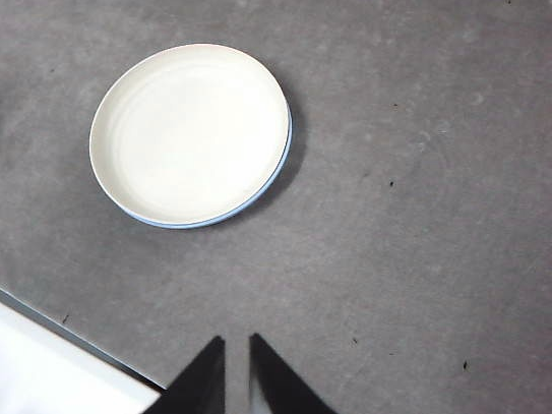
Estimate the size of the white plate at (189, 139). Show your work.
Actual span ≈ 20.1 cm
Edge pixels: (99, 181), (281, 90)
Apparent span = √((281 - 99)² + (181 - 90)²) = 203 px
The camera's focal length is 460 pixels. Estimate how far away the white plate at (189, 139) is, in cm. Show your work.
Depth = focal length × actual span / apparent span = 460 × 20.1 / 203 = 45.5 cm
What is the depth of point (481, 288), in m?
0.370
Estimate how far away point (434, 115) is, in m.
0.438
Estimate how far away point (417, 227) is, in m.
0.400
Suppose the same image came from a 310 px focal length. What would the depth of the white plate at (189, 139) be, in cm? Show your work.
Depth = focal length × actual span / apparent span = 310 × 20.1 / 203 = 30.7 cm
